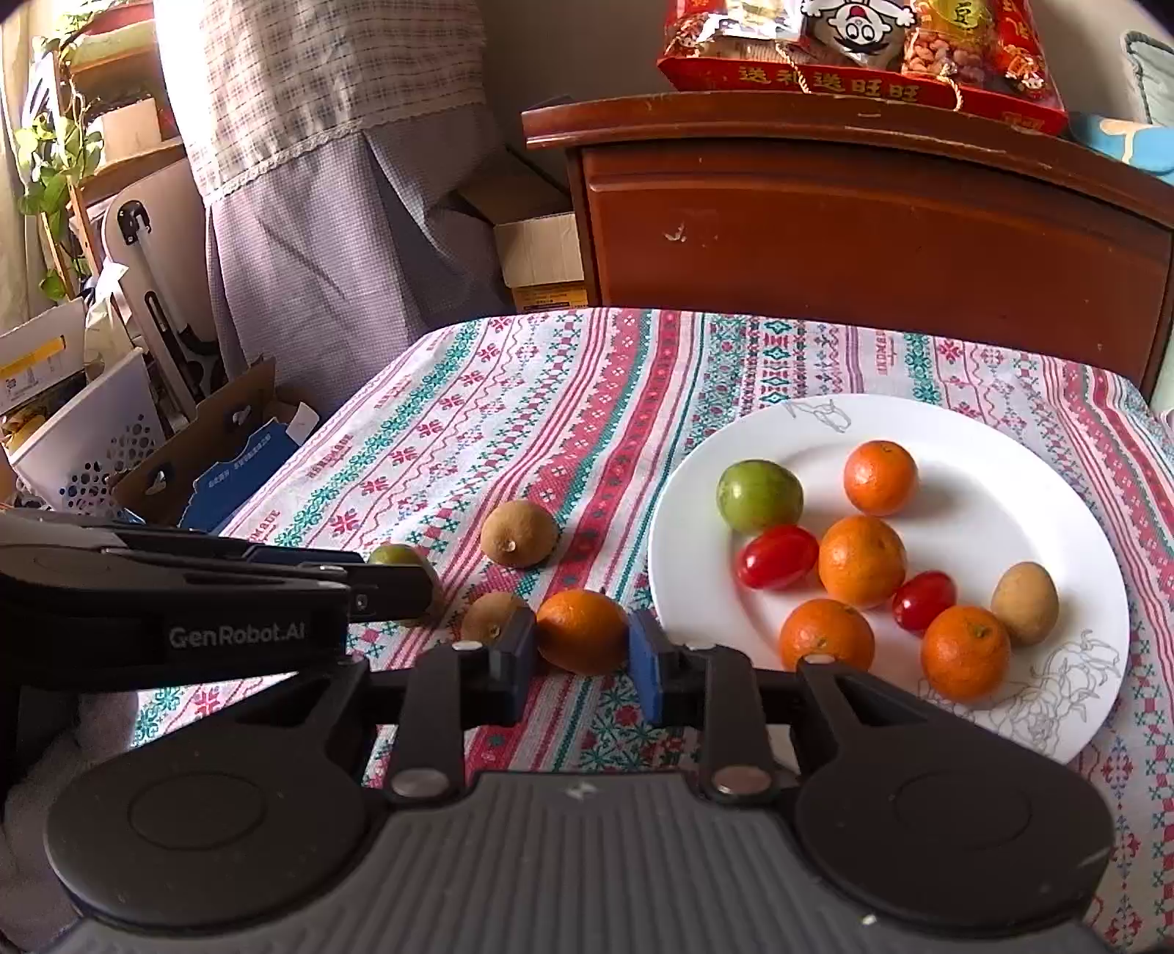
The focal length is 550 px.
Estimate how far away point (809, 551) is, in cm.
18.1
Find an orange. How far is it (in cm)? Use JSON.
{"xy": [582, 629], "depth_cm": 14.3}
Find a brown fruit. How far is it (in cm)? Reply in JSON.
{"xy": [1026, 602], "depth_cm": 13.4}
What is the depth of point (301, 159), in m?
0.420
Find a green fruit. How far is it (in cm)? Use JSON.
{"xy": [759, 494], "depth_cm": 19.1}
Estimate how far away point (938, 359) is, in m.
0.289
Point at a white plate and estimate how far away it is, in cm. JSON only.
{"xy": [976, 439], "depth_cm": 21.9}
